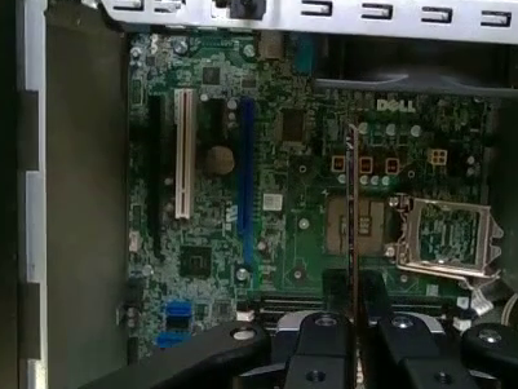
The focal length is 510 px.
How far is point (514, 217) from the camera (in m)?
0.32
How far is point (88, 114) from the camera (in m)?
0.29
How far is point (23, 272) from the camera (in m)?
0.20
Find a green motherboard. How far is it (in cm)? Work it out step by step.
Position in the image: (239, 159)
Opposite edges: (129, 193), (486, 193)
Span in the image = 486 - 129 = 357 px
True span ~ 24.7 cm
Distance from the camera = focal length * true span / span in the image = 510 * 24.7 / 357 = 35.3 cm
